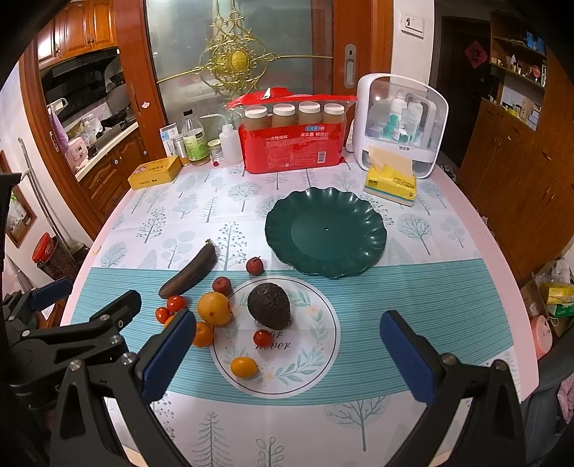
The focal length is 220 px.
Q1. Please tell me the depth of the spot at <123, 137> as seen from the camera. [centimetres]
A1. 119.2

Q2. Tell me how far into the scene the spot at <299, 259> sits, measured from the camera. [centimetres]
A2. 38.5

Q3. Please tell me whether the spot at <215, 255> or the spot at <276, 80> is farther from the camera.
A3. spot at <276, 80>

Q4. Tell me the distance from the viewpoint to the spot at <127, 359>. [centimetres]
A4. 6.4

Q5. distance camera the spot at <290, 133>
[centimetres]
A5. 49.3

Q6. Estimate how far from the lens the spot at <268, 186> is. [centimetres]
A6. 54.9

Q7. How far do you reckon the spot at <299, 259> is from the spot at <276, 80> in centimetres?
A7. 58.9

